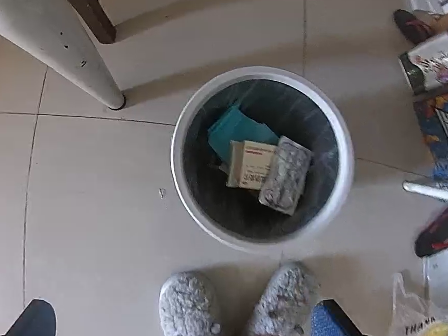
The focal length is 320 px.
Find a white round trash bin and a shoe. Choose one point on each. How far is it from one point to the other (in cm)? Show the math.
White round trash bin: pixel (280, 99), depth ≈ 43.4 cm
Shoe: pixel (189, 307), depth ≈ 61.9 cm
Difference in the image plane ≈ 38.4 cm
Depth difference = 61.9 - 43.4 = 18.5 cm
Distance = √(difference in the image plane² + depth difference²) = √(38.4² + 18.5²) = 42.6 cm
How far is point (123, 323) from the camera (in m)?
0.699
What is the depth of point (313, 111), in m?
0.412
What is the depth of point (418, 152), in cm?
64.7
